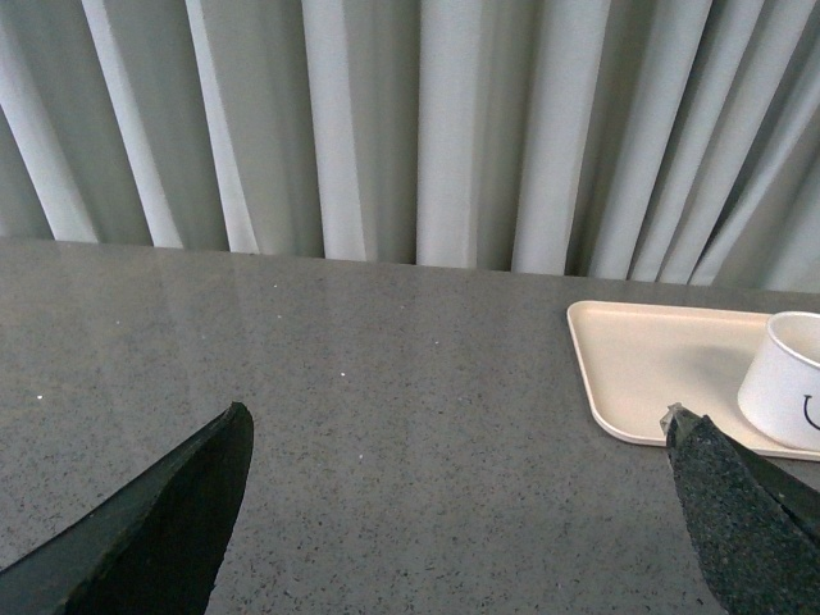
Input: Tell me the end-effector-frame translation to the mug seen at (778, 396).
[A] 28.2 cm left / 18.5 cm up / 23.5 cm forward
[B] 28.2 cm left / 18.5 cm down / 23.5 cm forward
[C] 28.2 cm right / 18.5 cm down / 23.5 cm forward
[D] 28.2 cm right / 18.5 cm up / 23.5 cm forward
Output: [C]
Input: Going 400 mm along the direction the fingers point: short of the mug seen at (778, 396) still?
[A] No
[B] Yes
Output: [A]
